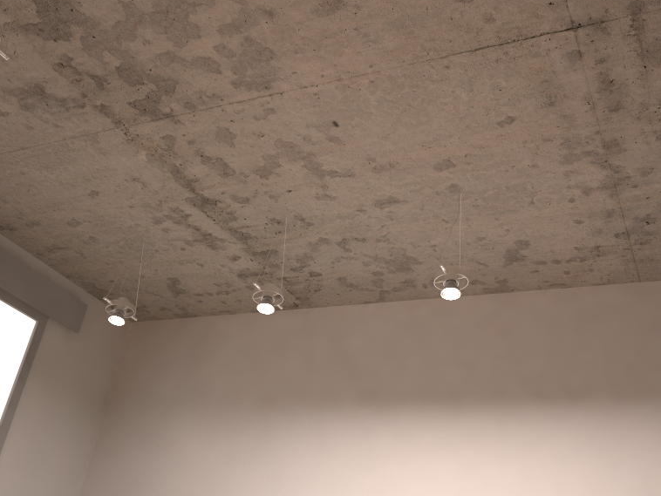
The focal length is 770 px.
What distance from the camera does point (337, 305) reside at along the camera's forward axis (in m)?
4.18

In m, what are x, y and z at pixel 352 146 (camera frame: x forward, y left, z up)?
(2.97, -0.09, 0.39)

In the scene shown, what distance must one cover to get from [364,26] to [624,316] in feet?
6.04

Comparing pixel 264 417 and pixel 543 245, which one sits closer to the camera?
pixel 543 245

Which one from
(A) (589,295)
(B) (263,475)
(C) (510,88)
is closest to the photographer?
(C) (510,88)

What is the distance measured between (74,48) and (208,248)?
131cm

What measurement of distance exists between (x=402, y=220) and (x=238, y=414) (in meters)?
1.50

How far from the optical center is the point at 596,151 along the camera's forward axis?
2757 mm

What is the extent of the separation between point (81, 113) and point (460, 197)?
1.52 metres

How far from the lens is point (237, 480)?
12.8 feet

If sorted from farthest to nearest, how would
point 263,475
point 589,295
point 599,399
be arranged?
point 263,475 > point 589,295 > point 599,399

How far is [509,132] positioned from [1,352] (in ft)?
9.17

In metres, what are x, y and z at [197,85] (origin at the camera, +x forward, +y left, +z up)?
(2.83, 0.47, 0.57)

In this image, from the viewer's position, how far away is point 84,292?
455 centimetres

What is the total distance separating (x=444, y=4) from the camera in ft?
7.64

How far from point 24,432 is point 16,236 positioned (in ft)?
3.37

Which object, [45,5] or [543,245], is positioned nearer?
[45,5]

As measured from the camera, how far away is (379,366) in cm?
386

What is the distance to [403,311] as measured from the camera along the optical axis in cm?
398

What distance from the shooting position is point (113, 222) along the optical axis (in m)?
3.80

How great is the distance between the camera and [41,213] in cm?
384

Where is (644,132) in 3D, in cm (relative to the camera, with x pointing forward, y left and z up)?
(263, -108, 40)

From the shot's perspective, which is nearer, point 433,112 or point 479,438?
point 433,112
